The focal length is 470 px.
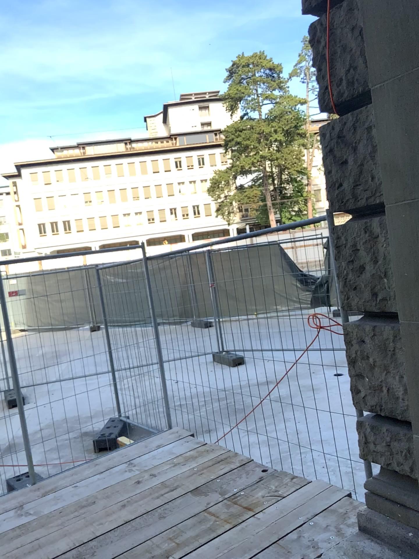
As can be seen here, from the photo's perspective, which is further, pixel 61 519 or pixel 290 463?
pixel 290 463

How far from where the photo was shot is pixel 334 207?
7.74ft

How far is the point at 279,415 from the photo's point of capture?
4867mm

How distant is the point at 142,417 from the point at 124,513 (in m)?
2.04

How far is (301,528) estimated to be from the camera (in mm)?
2531

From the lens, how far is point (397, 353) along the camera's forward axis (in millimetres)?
2119

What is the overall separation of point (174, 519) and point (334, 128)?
2.38 meters

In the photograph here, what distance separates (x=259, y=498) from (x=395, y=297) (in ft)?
5.40

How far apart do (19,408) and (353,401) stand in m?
2.66

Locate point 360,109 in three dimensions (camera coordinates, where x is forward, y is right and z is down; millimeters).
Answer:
(2154, 700, -758)

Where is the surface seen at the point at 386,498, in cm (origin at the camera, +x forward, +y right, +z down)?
(231, 88, 111)

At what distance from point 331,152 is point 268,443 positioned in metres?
3.03

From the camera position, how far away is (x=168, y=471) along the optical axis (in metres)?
3.44

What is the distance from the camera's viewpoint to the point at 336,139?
2.25 metres

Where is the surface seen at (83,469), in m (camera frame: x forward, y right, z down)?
(3.69, -0.99, 1.55)

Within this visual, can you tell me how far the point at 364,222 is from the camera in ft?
7.20

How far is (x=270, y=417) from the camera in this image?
15.9ft

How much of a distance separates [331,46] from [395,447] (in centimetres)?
195

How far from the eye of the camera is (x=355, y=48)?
207cm
